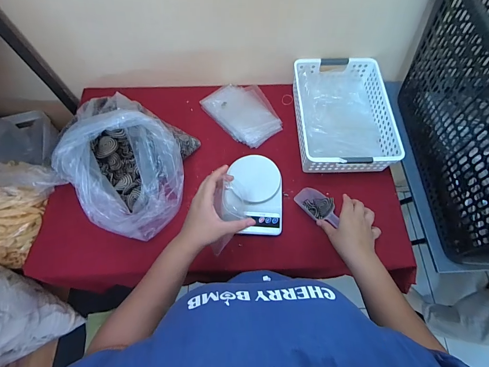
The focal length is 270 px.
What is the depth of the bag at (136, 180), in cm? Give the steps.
Edge pixels: (62, 131), (180, 204)
True span ≈ 29.8 cm
Span in the image = √((180 - 62)² + (204 - 131)²) = 139 px
Depth = focal length × true span / span in the image = 270 × 29.8 / 139 = 57.9 cm
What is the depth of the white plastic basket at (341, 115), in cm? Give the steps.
Edge pixels: (348, 58), (348, 172)
True span ≈ 27.7 cm
Span in the image = 172 - 58 = 114 px
Depth = focal length × true span / span in the image = 270 × 27.7 / 114 = 65.6 cm
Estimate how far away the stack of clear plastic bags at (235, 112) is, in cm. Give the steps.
Edge pixels: (221, 87), (262, 143)
True span ≈ 18.2 cm
Span in the image = √((262 - 221)² + (143 - 87)²) = 69 px
Depth = focal length × true span / span in the image = 270 × 18.2 / 69 = 71.2 cm
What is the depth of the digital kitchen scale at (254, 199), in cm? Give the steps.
Edge pixels: (253, 154), (253, 235)
True span ≈ 17.9 cm
Span in the image = 235 - 154 = 81 px
Depth = focal length × true span / span in the image = 270 × 17.9 / 81 = 59.7 cm
